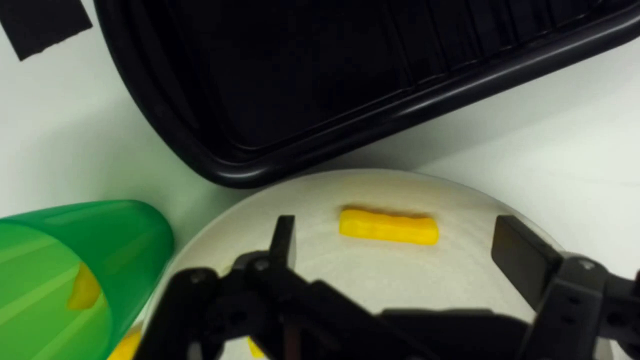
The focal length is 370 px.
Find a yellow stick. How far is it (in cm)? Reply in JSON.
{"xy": [389, 228], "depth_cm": 19.8}
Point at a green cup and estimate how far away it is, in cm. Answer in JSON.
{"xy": [137, 250], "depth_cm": 17.9}
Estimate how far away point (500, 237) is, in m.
0.152
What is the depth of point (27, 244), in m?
0.188
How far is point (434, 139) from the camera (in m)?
0.201
